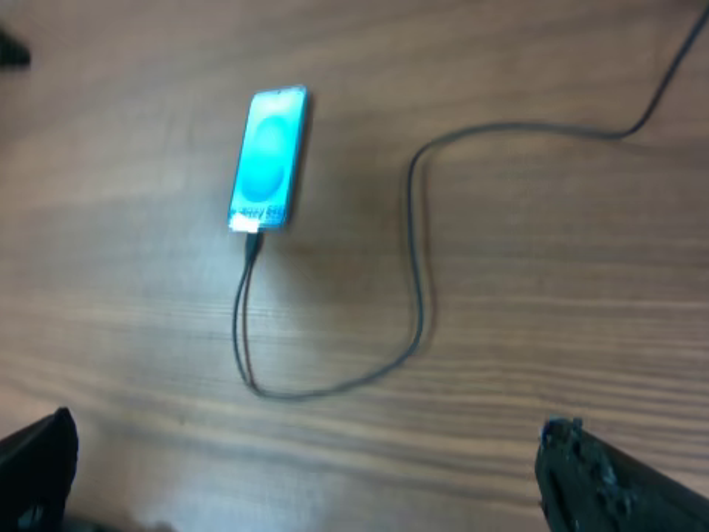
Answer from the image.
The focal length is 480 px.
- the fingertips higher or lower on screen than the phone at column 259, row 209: lower
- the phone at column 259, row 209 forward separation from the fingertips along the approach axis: 38.0 centimeters
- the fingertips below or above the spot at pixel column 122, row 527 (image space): above
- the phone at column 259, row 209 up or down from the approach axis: down
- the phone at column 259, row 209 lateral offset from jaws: 5.1 centimeters left
